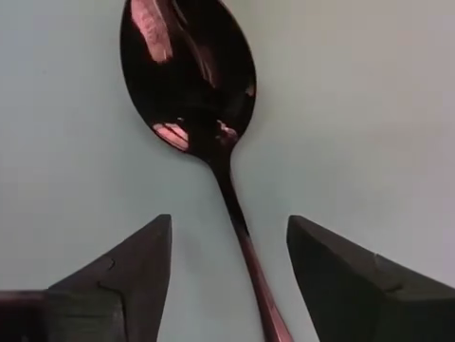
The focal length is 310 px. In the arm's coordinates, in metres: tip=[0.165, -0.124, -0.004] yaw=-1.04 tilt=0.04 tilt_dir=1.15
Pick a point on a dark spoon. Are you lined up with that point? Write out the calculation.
Dark spoon: pixel (188, 70)
Going straight down, the gripper lands at: (229, 217)
Error right in the image ≈ -0.015 m
Error up in the image ≈ 0.054 m
Image right, in the arm's axes = (cos(yaw), sin(yaw)) = (cos(-1.04), sin(-1.04)) = (0.506, -0.862)
Image up, in the arm's axes = (-sin(yaw), cos(yaw)) = (0.862, 0.506)
Move = error right × image right + error up × image up = -0.015 × (0.506, -0.862) + 0.054 × (0.862, 0.506) = (0.039, 0.040) m
Target = tip + move = (0.165, -0.124) + (0.039, 0.040) = (0.204, -0.084) m
Distance to move = √(0.039² + 0.040²) = 0.056 m
Lined up (within 0.02 m)? 0.056 ≥ 0.02, so no
